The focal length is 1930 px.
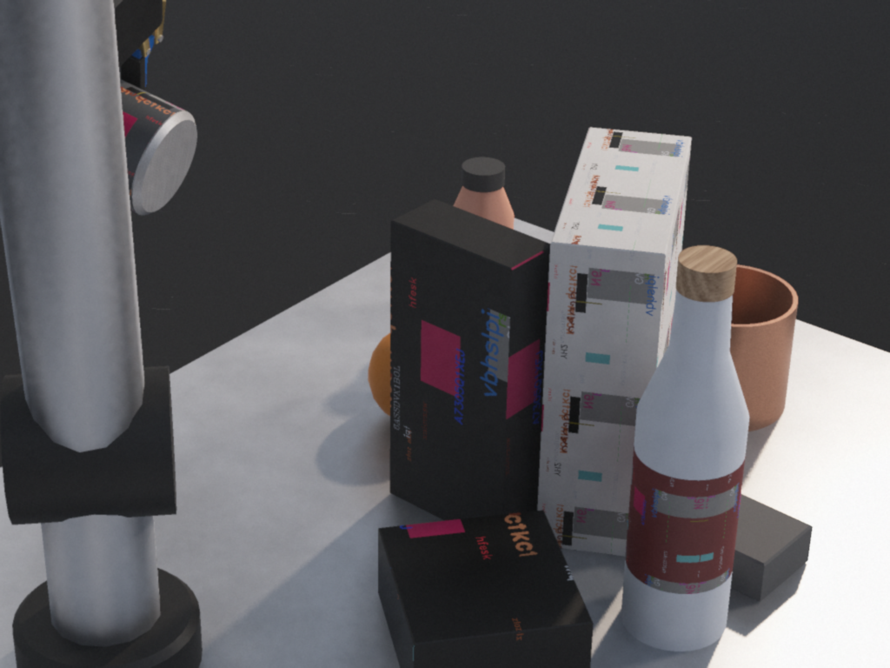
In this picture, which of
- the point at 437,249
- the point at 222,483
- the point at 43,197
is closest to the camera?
the point at 43,197

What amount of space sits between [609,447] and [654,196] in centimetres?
14.7

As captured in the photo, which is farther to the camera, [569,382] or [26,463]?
[569,382]

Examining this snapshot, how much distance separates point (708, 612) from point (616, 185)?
250mm

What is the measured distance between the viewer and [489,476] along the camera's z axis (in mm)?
1139

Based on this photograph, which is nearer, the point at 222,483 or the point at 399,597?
the point at 399,597

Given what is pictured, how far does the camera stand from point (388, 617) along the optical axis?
108.8 cm

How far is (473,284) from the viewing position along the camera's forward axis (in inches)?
42.79

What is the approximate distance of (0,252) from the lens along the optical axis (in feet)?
9.31

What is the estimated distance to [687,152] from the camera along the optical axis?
1166mm

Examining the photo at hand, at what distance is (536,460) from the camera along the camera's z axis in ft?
3.79

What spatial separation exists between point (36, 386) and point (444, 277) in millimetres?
265

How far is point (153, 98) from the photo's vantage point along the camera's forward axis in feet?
4.10

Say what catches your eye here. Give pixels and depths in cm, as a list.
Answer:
- bottle (687,468): 101.7 cm

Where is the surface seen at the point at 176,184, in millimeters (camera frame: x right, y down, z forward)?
(-178, -99, 1284)

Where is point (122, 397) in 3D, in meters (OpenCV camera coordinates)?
(-0.157, 0.031, 0.941)

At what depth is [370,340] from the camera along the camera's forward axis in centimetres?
137.1

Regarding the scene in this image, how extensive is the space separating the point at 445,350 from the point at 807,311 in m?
1.68
